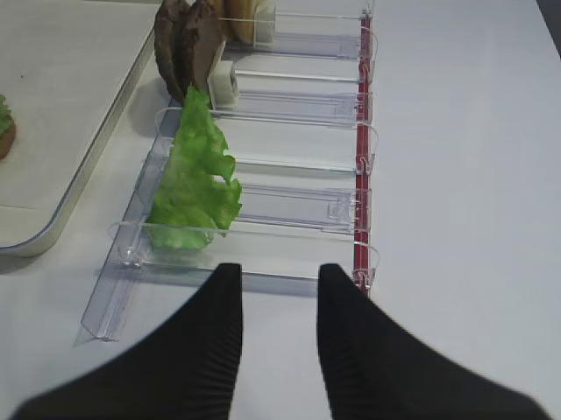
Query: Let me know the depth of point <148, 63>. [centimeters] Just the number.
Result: 42.3
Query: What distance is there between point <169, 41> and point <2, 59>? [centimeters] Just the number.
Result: 21.3
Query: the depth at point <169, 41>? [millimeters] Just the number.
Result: 326
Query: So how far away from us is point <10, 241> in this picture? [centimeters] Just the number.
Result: 31.1
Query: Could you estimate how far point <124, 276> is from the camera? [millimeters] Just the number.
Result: 299
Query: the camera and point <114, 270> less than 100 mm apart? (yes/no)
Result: no
